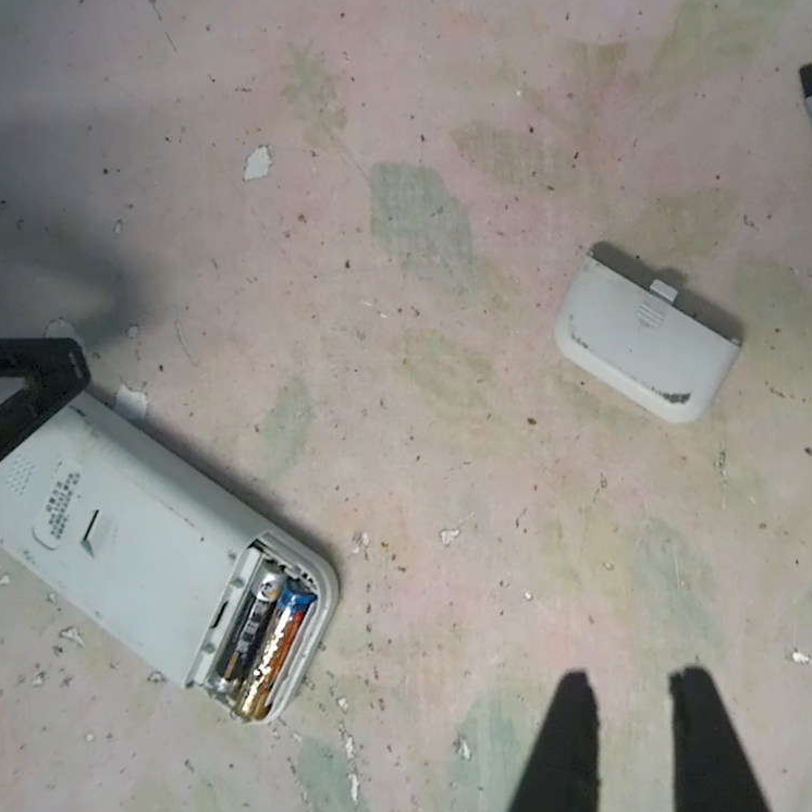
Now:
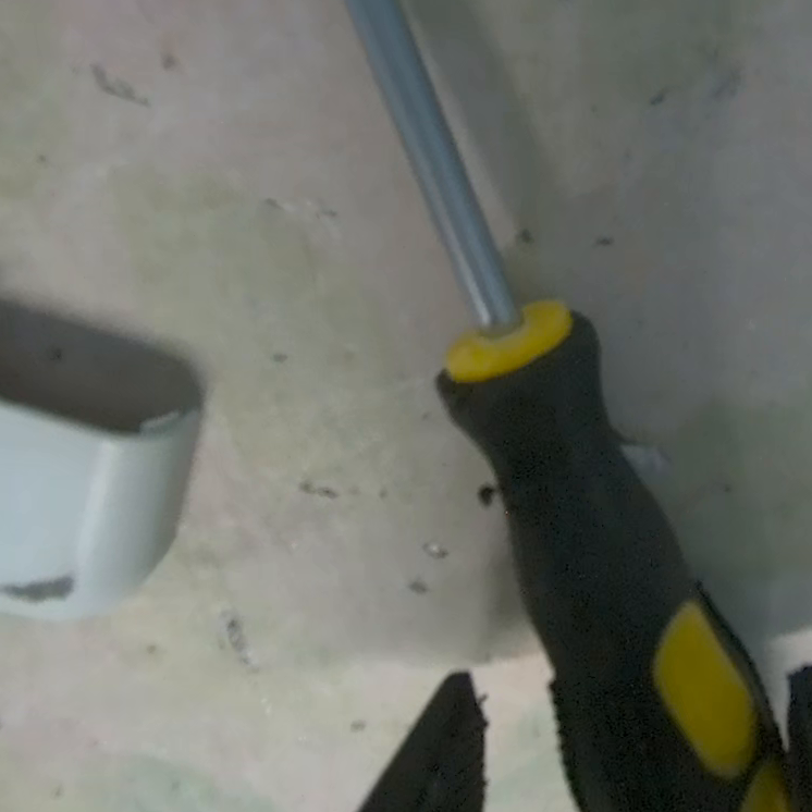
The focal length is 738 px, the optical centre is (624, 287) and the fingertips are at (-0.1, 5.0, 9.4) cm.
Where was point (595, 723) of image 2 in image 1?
out of view
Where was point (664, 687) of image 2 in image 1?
out of view
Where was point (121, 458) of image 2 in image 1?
[725, 347]
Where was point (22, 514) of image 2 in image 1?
[682, 363]
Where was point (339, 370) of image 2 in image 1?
[799, 340]
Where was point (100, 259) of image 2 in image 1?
[723, 281]
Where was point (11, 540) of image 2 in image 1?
[674, 373]
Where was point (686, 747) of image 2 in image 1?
out of view
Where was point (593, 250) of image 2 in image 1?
out of view
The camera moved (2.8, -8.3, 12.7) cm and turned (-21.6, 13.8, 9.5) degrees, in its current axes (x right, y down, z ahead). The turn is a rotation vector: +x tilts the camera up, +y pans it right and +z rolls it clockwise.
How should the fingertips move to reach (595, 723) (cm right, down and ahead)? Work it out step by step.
Match in image 1: out of view, so can't triangulate
Depth by eye ≈ 7.9 cm
Right of the camera ≈ -0.3 cm
Down from the camera ≈ 4.3 cm
From the fingertips = (right, down, depth) − fingertips = (-0.3, 4.3, 7.9) − (-0.1, 5.0, 9.4) = (-0.2, -0.7, -1.5) cm
If I closed now, would that point be between the fingertips? maybe
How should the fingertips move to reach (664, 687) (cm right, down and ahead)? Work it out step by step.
Match in image 1: out of view, so can't triangulate
Depth by eye ≈ 8.0 cm
Right of the camera ≈ 0.4 cm
Down from the camera ≈ 4.0 cm
From the fingertips = (right, down, depth) − fingertips = (0.4, 4.0, 8.0) − (-0.1, 5.0, 9.4) = (0.5, -1.0, -1.4) cm
If I closed now, would that point be between the fingertips? maybe
